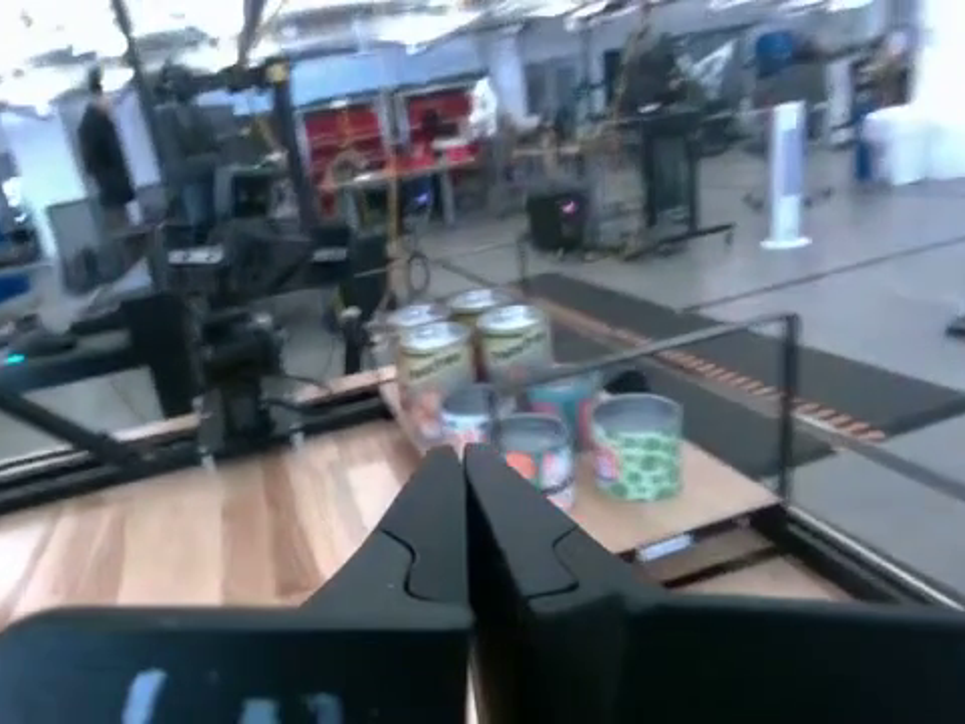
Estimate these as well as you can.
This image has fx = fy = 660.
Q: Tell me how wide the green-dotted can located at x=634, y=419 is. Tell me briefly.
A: About 0.059 m, judging by the image.
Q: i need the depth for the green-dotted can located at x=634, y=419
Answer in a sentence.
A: That's 0.478 m.
